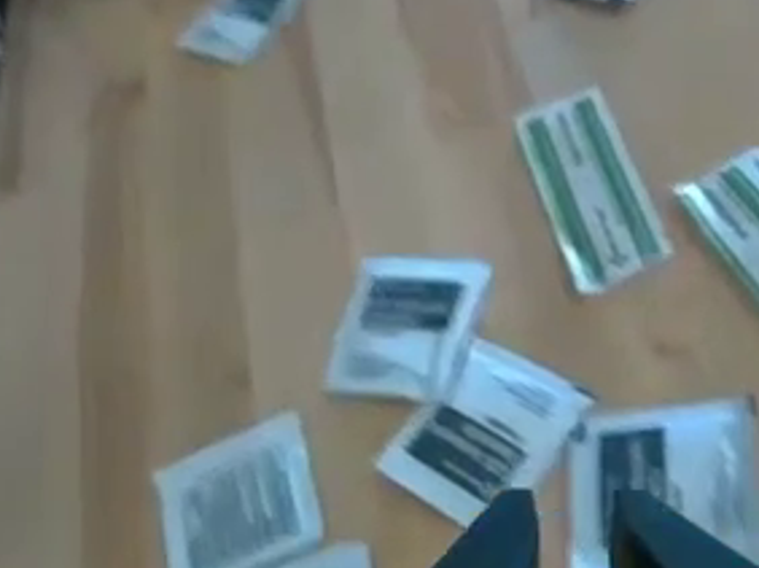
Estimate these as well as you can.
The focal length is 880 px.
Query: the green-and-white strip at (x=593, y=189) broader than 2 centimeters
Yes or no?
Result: yes
